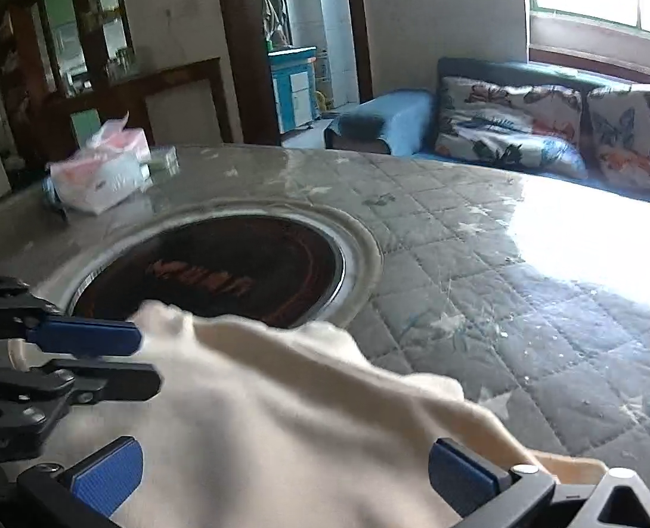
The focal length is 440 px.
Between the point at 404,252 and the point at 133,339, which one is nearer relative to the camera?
the point at 133,339

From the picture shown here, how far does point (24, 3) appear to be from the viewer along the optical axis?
116.59 inches

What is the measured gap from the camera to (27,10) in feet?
9.871

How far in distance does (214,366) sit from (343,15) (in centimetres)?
457.8

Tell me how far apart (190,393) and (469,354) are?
0.154 metres

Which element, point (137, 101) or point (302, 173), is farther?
point (137, 101)

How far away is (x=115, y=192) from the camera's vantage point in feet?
1.726

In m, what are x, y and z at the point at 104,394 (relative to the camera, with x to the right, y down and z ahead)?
(-0.094, 0.054, 0.168)

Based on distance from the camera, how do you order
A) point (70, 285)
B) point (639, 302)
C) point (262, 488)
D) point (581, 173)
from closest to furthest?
point (262, 488) < point (639, 302) < point (70, 285) < point (581, 173)

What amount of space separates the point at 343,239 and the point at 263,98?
2.430 m

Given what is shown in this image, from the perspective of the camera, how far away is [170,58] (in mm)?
2523

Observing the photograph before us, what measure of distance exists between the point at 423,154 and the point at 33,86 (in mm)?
3771

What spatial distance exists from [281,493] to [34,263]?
0.414m

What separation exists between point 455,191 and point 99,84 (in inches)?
117.14

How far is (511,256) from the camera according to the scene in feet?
1.095

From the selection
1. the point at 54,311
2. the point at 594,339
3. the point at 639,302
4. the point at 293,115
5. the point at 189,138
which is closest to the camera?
the point at 54,311

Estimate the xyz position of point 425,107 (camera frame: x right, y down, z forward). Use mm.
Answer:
(409, -640, 1693)

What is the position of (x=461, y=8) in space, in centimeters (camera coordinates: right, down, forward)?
(63.4, -118.7, 172.4)

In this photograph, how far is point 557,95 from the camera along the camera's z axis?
5.034 ft

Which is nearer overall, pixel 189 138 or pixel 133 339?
pixel 133 339

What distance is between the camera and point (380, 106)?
1.539 meters

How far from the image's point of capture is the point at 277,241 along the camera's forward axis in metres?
0.391

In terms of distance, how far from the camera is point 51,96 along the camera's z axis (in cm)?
352.2
